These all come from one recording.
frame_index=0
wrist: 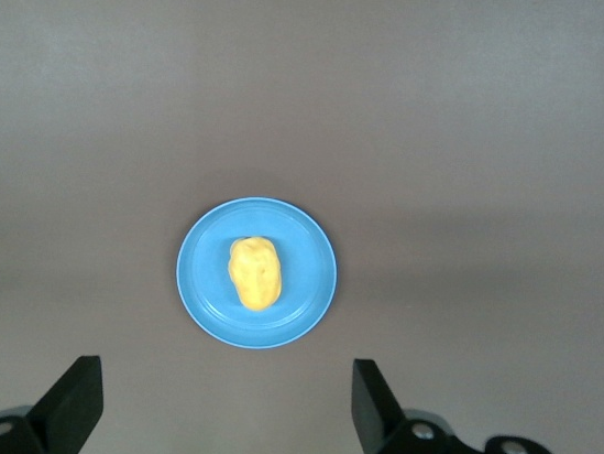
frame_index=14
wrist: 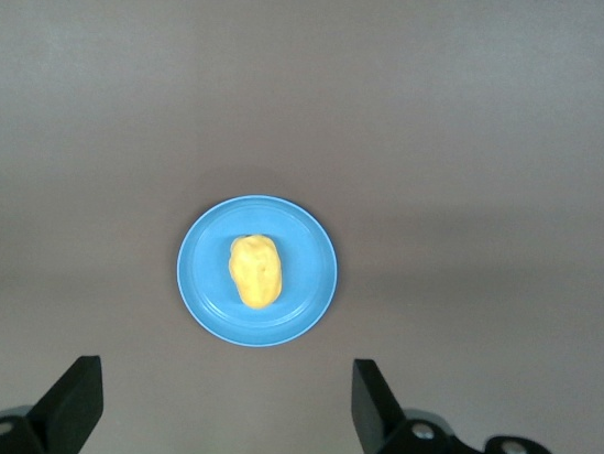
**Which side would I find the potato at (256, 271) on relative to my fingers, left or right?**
Right

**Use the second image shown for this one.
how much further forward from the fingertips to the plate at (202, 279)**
Approximately 0.377 meters

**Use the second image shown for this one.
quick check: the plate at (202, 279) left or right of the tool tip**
Left

